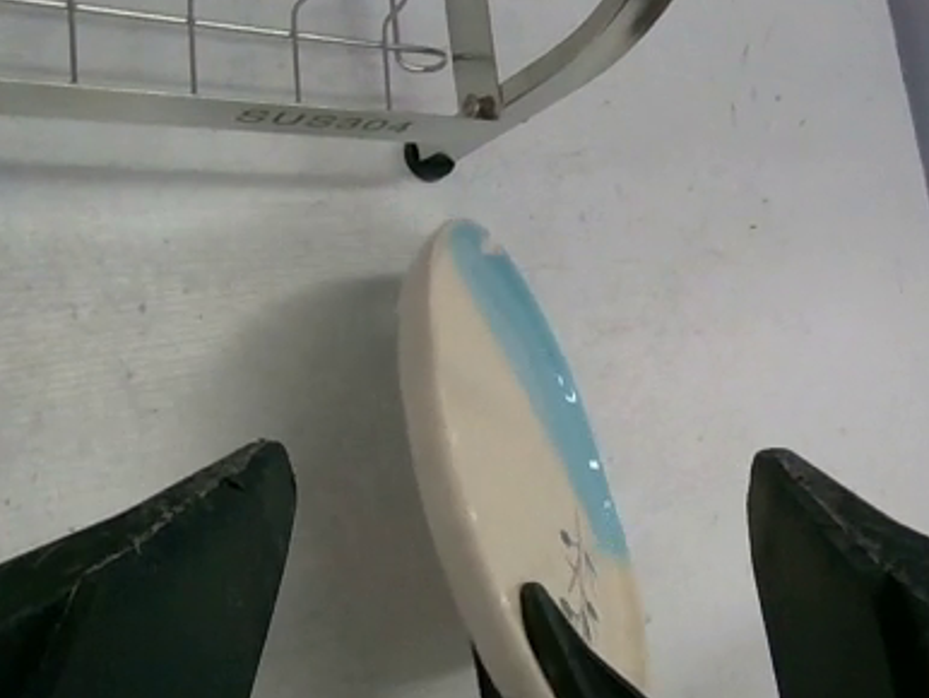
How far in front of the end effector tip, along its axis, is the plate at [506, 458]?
Roughly 9.2 cm
